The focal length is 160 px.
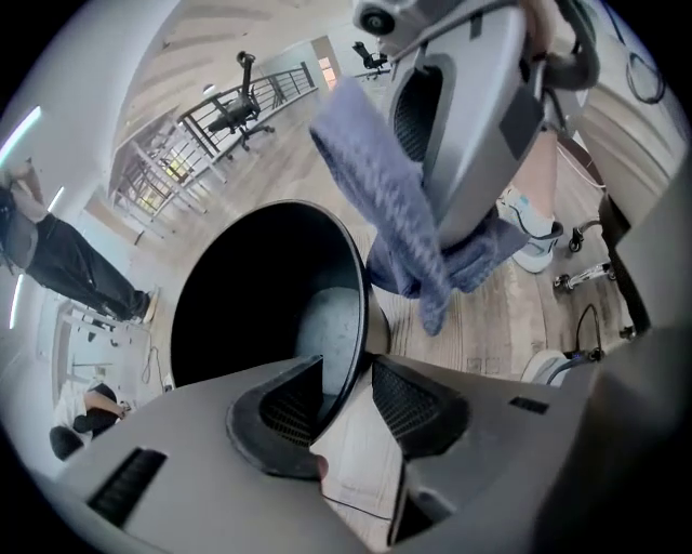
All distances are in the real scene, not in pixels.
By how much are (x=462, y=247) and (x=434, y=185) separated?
4.2 centimetres

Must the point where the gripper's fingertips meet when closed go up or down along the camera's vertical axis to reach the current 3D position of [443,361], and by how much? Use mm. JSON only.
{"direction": "down", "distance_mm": 96}

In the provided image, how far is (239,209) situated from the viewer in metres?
0.728

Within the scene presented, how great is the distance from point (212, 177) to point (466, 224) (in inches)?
91.45

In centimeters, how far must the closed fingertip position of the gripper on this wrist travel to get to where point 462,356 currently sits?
24.8

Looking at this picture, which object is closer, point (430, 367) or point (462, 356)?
point (430, 367)

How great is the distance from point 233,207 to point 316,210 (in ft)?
3.155

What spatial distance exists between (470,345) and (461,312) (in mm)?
64

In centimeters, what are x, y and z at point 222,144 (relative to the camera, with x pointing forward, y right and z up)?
(176.1, -196.3, 209.1)

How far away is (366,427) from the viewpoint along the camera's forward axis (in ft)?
0.770

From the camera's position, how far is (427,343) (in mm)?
264

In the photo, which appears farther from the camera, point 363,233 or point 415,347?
point 363,233

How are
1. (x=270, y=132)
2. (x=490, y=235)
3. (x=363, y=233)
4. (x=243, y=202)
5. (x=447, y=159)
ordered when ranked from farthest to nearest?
(x=270, y=132) > (x=243, y=202) > (x=363, y=233) > (x=490, y=235) > (x=447, y=159)

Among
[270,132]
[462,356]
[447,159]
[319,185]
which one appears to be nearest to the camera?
[447,159]

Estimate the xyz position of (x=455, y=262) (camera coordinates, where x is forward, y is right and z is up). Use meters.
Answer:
(0.088, 0.066, 0.009)

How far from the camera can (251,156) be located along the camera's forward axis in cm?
114.5

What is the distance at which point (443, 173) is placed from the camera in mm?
60

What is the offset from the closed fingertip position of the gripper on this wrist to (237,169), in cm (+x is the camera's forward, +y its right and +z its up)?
(99.7, -95.9, 99.0)

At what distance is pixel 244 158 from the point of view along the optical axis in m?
1.198

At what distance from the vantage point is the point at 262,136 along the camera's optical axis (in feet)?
4.638

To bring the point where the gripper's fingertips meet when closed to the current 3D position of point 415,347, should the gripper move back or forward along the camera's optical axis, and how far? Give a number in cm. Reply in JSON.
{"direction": "forward", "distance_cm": 15.8}

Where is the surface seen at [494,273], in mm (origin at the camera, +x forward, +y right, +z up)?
(272, 307, 8)

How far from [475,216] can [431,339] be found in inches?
10.25

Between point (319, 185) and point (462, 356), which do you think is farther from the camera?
point (319, 185)

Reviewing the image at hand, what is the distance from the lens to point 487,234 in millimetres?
77

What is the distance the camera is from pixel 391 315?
1.002 ft
